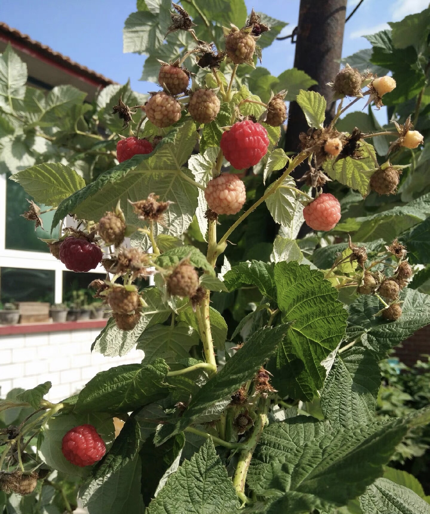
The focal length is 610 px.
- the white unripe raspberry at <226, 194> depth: 24 cm
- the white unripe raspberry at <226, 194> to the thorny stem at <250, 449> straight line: 12 cm
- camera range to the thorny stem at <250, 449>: 28 cm
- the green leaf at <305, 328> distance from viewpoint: 28 cm
